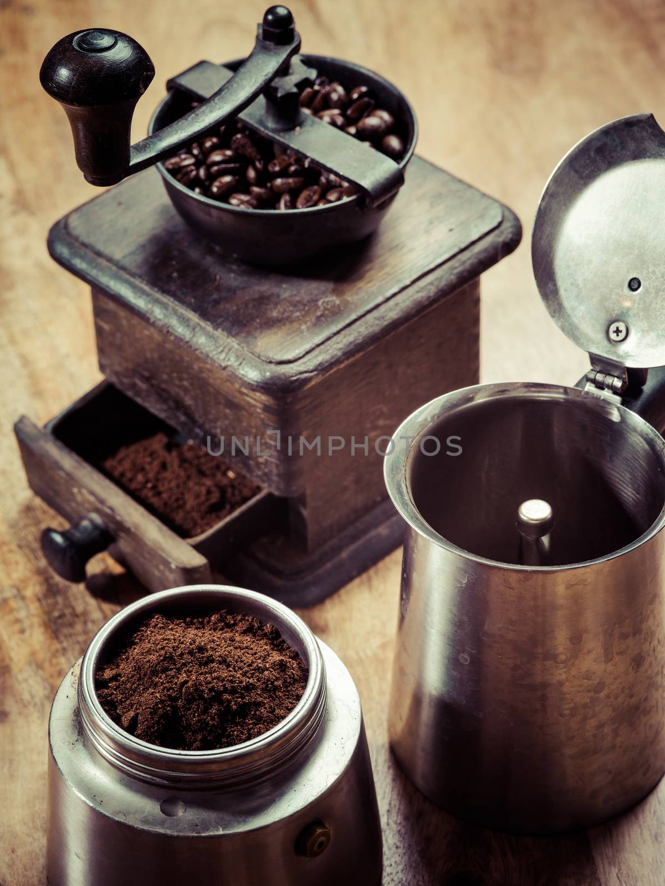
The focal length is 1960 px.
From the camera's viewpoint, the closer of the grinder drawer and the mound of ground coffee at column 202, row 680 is the mound of ground coffee.
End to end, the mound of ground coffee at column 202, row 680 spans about 6 cm.
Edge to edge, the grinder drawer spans 8 cm.
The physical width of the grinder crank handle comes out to 4 cm.
